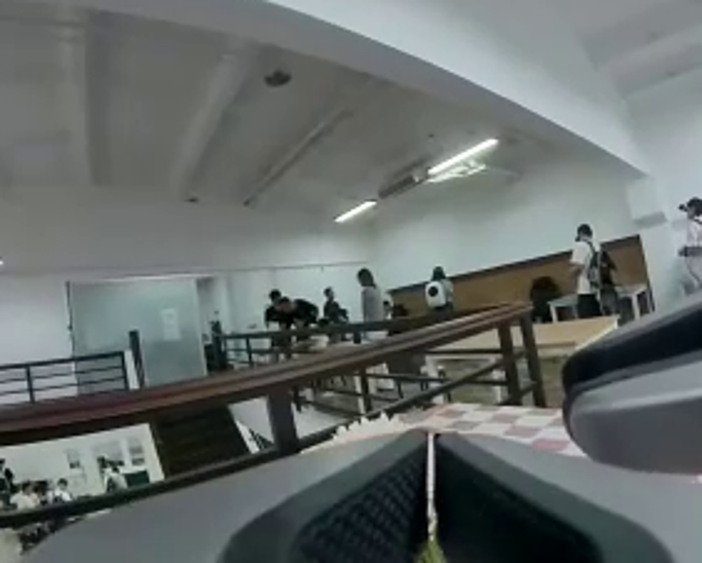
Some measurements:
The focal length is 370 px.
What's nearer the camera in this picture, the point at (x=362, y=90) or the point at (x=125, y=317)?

the point at (x=362, y=90)

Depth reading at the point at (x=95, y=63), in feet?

Close to 8.5 feet.

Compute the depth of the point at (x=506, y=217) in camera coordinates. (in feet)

About 16.0 feet.

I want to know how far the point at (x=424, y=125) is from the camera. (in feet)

The camera is 14.1 feet from the point at (x=424, y=125).

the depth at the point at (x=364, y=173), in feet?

About 17.6 feet.

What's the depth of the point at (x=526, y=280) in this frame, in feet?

Maybe 16.1 feet.

